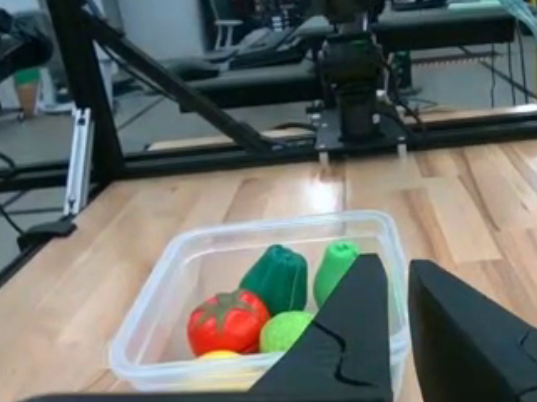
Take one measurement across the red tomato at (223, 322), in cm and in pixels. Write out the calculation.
Real size ≈ 5.3 cm
Endpoints: (187, 324), (267, 320)
Apparent size = √((267 − 187)² + (324 − 320)²) = 80 px
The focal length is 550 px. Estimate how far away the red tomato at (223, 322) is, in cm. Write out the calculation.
Distance = focal length × real size / apparent size = 550 × 5.3 / 80 = 36.4 cm
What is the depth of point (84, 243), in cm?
59.1
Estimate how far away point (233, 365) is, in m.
0.271
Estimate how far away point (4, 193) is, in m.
0.785
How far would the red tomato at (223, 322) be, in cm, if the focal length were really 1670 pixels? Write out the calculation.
Distance = focal length × real size / apparent size = 1670 × 5.3 / 80 = 110.6 cm
